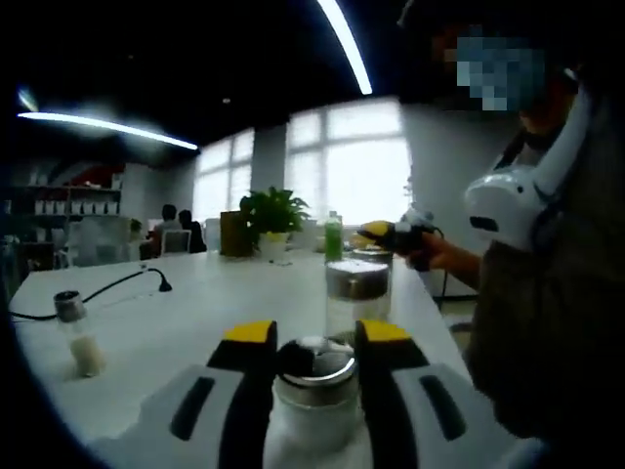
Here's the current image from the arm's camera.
### What's the depth to the point at column 337, row 164? Use a full sentence.
From the lens, the point at column 337, row 164 is about 2.62 m away.

### Report the depth value at the point at column 336, row 238. Use a full sentence.
The distance between the camera and the point at column 336, row 238 comes out to 0.73 m.

### How far back from the lens is the point at column 296, row 280? Use a full sentence.
From the lens, the point at column 296, row 280 is about 0.59 m away.

### Could you estimate how far the point at column 354, row 69 is from the camera? Use a full sentence.
In camera coordinates, the point at column 354, row 69 has a depth of 1.67 m.

### Please estimate how far the point at column 337, row 164 lies from the point at column 150, row 167. Use a full sentence.
The actual distance between the point at column 337, row 164 and the point at column 150, row 167 is close to 4.64 m.

### The point at column 150, row 167 vs the point at column 377, row 212: is the first one nearer the camera?
No

### Tell me if the point at column 365, row 164 is nearer to the camera than 1.3 m.
No

### Estimate, in the real 3D scene, the distance from the point at column 296, row 280 to the point at column 365, row 164. Use a full sentence.
The 3D distance between the point at column 296, row 280 and the point at column 365, row 164 comes to 2.25 m.

